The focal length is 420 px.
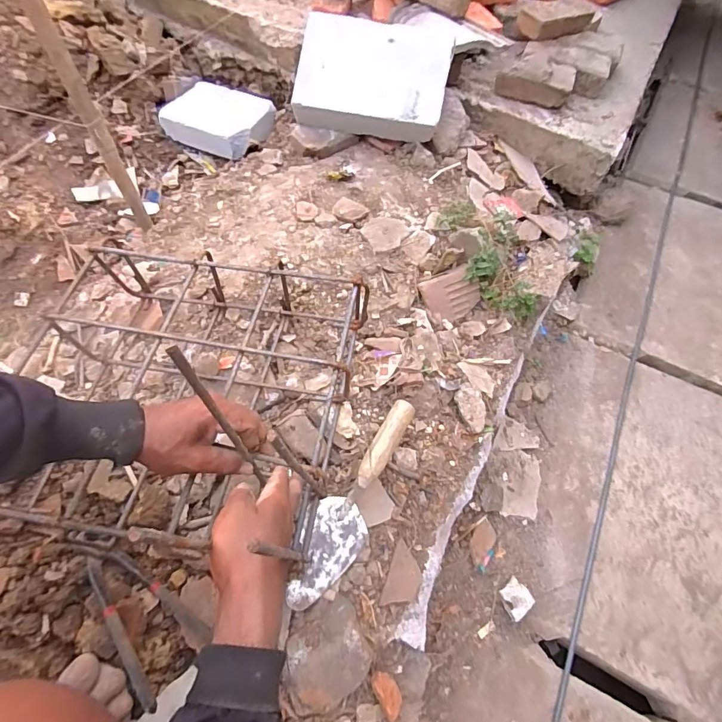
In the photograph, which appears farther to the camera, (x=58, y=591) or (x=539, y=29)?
(x=539, y=29)

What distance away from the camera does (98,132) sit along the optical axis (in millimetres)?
836

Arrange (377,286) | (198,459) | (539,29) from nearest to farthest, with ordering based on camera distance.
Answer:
(198,459) → (377,286) → (539,29)

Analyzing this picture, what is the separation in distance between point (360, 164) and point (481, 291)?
0.407 meters

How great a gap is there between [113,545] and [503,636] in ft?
1.950

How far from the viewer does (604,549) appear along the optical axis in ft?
2.405

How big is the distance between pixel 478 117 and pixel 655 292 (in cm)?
62.0

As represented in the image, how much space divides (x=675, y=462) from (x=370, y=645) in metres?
0.684

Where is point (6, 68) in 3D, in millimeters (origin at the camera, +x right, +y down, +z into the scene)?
(-995, -821, 1181)

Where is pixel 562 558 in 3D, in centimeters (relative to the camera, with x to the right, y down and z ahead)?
(34.8, 34.1, 72.5)

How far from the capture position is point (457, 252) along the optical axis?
0.814 meters

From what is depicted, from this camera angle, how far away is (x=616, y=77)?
116.8cm

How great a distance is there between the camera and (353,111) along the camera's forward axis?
0.873 meters

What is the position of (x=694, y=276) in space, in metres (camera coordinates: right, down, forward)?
(0.847, -0.215, 1.071)

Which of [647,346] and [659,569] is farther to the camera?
[647,346]

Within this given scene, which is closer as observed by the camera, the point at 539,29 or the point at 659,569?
the point at 659,569

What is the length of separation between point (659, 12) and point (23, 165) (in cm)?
210.0

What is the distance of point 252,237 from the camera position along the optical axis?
2.684 feet

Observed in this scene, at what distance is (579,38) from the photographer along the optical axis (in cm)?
115.8

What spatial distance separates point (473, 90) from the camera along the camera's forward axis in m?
1.088

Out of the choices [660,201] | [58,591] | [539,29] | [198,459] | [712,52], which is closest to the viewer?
[198,459]

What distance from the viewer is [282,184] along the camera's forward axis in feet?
2.972

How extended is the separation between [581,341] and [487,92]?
67.2 centimetres
